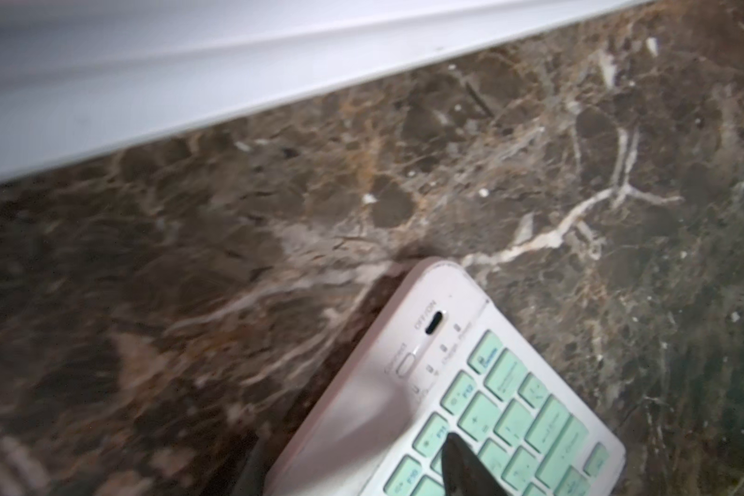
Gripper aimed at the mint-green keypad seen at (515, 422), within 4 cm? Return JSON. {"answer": false}
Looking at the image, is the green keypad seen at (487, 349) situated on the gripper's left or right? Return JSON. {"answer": "right"}
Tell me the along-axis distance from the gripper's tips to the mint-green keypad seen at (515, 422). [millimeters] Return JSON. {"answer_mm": 27}
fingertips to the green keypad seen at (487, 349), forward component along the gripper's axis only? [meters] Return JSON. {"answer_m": 0.033}
